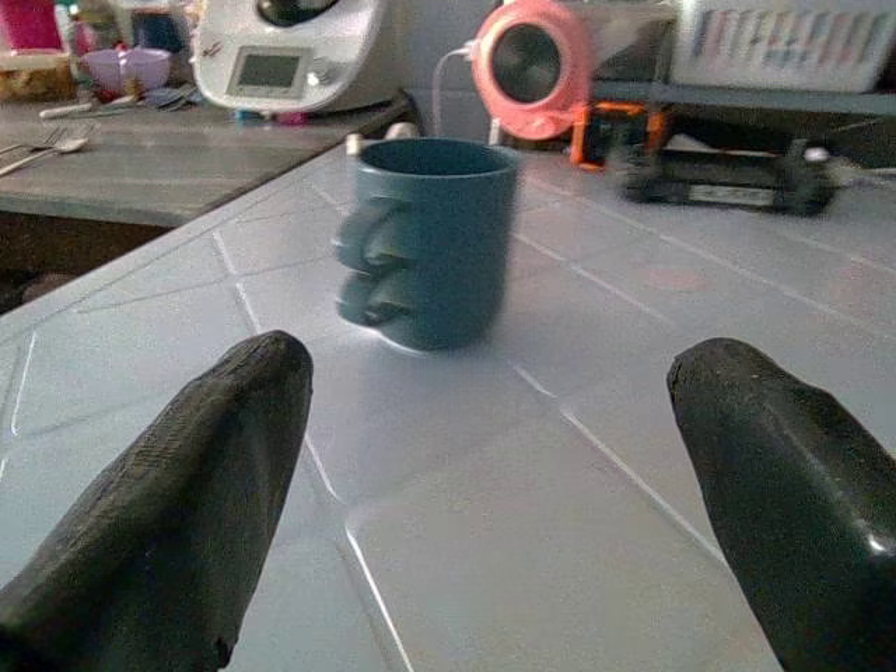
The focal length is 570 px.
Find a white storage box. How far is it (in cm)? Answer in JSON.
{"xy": [801, 45], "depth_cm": 59.6}
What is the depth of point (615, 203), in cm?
51.3
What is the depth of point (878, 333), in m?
0.316
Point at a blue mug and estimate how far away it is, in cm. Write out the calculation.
Position in the image: (424, 241)
Edge pixels: (340, 232), (507, 254)
Apparent span = sqrt((507 - 340)**2 + (254 - 232)**2) = 168 px
Actual span ~ 7.4 cm
Distance from the camera = focal length * actual span / apparent span = 570 * 7.4 / 168 = 25.1 cm
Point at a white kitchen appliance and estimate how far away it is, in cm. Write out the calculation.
Position in the image: (266, 55)
Edge pixels: (193, 56), (396, 56)
Apparent span = 396 - 193 = 203 px
Actual span ~ 30.3 cm
Distance from the camera = focal length * actual span / apparent span = 570 * 30.3 / 203 = 85.1 cm
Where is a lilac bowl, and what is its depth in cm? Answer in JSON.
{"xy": [109, 66], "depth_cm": 94.1}
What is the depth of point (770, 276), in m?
0.379
